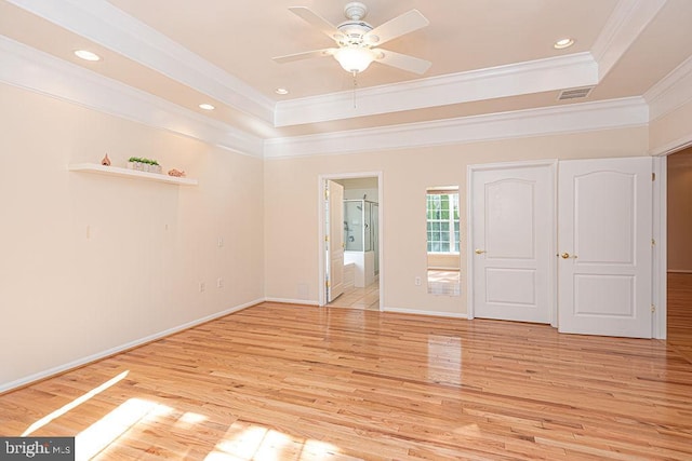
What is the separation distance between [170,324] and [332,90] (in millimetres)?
3482

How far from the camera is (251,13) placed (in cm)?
288

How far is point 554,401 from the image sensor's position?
263 centimetres

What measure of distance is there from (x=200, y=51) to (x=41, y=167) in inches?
68.4

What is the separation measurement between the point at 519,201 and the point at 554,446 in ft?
10.8

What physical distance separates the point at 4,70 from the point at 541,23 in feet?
14.1

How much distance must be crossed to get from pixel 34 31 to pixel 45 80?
0.53 metres

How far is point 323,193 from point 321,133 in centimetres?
93

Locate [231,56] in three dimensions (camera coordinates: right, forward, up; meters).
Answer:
(-1.15, 3.60, 1.75)

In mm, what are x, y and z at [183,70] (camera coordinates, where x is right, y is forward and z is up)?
(-1603, 3535, 1577)

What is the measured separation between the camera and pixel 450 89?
4.14m

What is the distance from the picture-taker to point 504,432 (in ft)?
7.37

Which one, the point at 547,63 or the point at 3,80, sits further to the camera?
the point at 547,63

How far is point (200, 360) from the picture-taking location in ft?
11.4

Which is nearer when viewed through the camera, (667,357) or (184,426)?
(184,426)

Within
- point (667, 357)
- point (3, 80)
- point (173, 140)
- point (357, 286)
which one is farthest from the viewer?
point (357, 286)

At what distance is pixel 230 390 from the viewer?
9.30 ft

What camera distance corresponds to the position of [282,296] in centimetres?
596

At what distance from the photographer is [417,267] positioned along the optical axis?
514 cm

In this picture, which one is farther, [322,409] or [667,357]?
[667,357]

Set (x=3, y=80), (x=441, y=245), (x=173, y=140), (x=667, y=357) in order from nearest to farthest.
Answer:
(x=3, y=80) < (x=667, y=357) < (x=173, y=140) < (x=441, y=245)

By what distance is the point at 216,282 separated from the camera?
16.5ft

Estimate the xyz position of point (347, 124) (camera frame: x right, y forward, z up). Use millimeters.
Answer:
(23, 4984, 1472)
